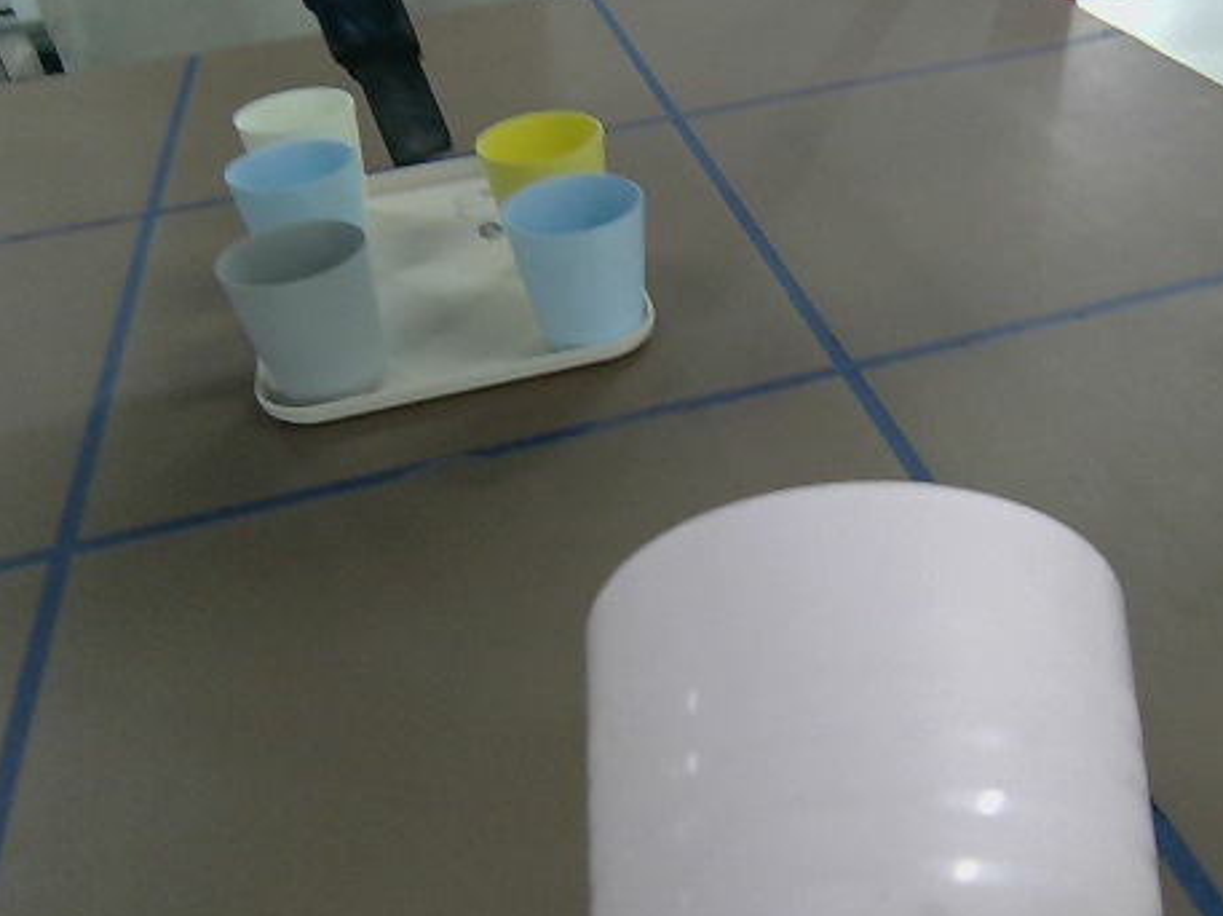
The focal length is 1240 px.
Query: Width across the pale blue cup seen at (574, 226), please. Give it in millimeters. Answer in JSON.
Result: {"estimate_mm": 66}
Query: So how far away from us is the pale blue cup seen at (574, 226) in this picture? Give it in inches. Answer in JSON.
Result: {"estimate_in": 26}
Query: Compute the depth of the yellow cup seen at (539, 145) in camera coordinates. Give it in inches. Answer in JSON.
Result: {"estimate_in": 29}
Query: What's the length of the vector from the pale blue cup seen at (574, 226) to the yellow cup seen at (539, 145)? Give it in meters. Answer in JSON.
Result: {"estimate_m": 0.09}
